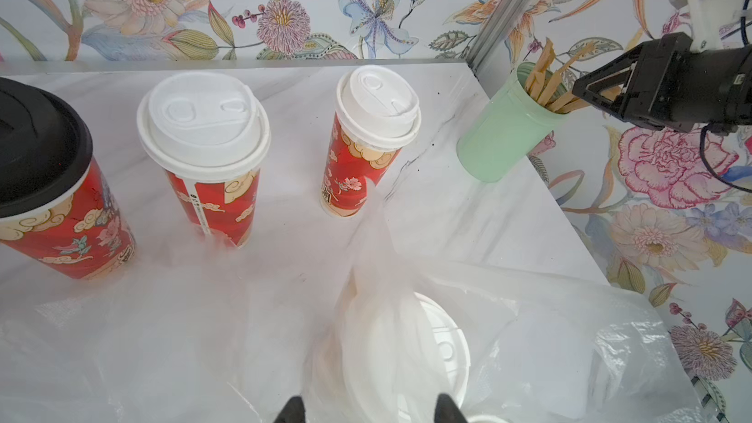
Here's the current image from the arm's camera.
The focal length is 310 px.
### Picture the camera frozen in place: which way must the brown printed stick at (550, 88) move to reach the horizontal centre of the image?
Left

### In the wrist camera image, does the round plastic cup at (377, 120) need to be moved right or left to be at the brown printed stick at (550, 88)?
Right

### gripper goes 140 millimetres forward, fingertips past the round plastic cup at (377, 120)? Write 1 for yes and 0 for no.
0

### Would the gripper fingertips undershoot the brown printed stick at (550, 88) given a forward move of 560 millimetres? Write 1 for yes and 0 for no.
0

